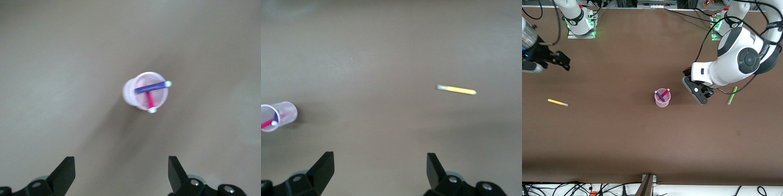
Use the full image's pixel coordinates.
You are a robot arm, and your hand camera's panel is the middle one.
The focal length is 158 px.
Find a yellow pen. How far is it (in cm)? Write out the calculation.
Position in the image: (456, 90)
Edge pixels: (436, 86), (476, 93)
Apparent size = sqrt((476 - 436)^2 + (93 - 86)^2) = 41 px
True size: about 14.3 cm
Depth = focal length * true size / apparent size = 158 * 14.3 / 41 = 55.1 cm
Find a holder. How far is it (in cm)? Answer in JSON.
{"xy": [286, 111], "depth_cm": 54.9}
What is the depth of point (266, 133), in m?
0.624
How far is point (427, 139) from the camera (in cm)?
58.9
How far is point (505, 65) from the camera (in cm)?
54.4
